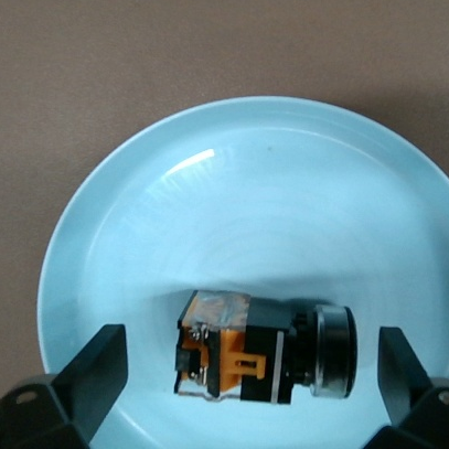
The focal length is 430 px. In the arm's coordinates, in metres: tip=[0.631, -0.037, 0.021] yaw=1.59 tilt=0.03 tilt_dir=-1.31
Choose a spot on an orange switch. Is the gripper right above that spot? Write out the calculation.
Orange switch: at (265, 359)
Spot straight below the gripper: (252, 350)
Error right in the picture: about 0.005 m
Error up in the picture: about 0.001 m
Picture right, in the arm's axes = (cos(yaw), sin(yaw)) = (cos(1.59), sin(1.59)) = (-0.019, 1.000)
Picture up, in the arm's axes = (-sin(yaw), cos(yaw)) = (-1.000, -0.019)
Move = error right * picture right + error up * picture up = 0.005 * (-0.019, 1.000) + 0.001 * (-1.000, -0.019) = (-0.001, 0.005) m
Goal = tip + move = (0.631, -0.037) + (-0.001, 0.005) = (0.630, -0.032) m
Length of the move = sqrt((-0.001)^2 + 0.005^2) = 0.005 m
Lined up (within 0.02 m)? 0.005 < 0.02, so yes
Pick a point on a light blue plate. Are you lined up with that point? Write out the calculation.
Light blue plate: at (254, 184)
Spot straight below the gripper: (252, 350)
Error right in the picture: about 0.000 m
Error up in the picture: about 0.063 m
Picture right, in the arm's axes = (cos(yaw), sin(yaw)) = (cos(1.59), sin(1.59)) = (-0.019, 1.000)
Picture up, in the arm's axes = (-sin(yaw), cos(yaw)) = (-1.000, -0.019)
Move = error right * picture right + error up * picture up = 0.000 * (-0.019, 1.000) + 0.063 * (-1.000, -0.019) = (-0.063, -0.001) m
Goal = tip + move = (0.631, -0.037) + (-0.063, -0.001) = (0.568, -0.038) m
Length of the move = sqrt((-0.063)^2 + (-0.001)^2) = 0.063 m
Lined up (within 0.02 m)? 0.063 >= 0.02, so no
